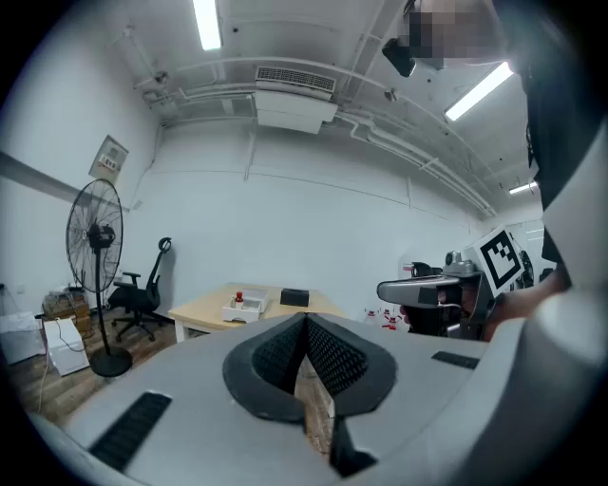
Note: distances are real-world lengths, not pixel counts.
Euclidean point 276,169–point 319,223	0.92 meters
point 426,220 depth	2.12 meters
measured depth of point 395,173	2.11 meters
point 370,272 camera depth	1.82 meters
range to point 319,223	1.77 meters
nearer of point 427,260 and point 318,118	point 318,118
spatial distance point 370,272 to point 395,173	1.78 meters
